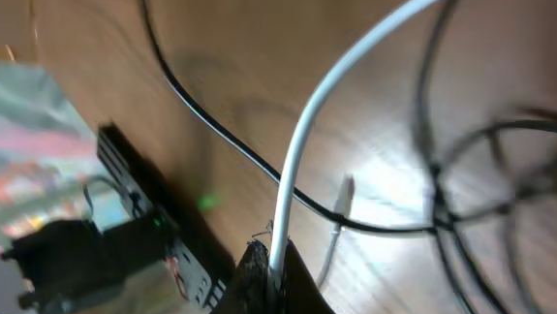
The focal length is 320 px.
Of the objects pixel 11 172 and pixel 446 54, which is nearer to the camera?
pixel 446 54

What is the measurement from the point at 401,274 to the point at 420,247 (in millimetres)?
27

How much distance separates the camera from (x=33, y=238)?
29.1cm

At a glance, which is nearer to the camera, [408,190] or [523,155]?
[523,155]

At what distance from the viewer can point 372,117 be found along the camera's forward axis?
0.210 m

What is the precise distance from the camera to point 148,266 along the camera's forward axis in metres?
0.351

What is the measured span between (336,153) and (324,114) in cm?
3.0

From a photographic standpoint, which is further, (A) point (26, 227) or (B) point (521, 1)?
(A) point (26, 227)

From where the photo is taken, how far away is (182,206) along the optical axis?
39.3cm

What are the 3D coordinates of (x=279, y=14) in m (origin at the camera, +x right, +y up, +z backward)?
(0.001, 0.109, -0.238)

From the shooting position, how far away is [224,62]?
0.287 m

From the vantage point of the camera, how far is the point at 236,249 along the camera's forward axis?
0.338 m

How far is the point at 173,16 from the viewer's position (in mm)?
320

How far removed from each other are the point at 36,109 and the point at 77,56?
13.57 inches

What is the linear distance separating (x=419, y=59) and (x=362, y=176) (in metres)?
0.084

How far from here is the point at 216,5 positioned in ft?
0.910

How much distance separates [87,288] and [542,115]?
36.0 centimetres

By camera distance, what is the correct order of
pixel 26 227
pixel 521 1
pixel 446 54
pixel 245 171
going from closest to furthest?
pixel 521 1
pixel 446 54
pixel 245 171
pixel 26 227

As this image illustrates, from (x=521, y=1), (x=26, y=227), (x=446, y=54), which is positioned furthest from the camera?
(x=26, y=227)

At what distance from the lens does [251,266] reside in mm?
79

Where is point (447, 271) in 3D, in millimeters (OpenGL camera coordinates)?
(106, -72, -202)

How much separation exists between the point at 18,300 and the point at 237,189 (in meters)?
0.211

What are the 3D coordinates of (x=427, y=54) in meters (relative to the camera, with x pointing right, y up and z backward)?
(0.084, 0.058, -0.181)
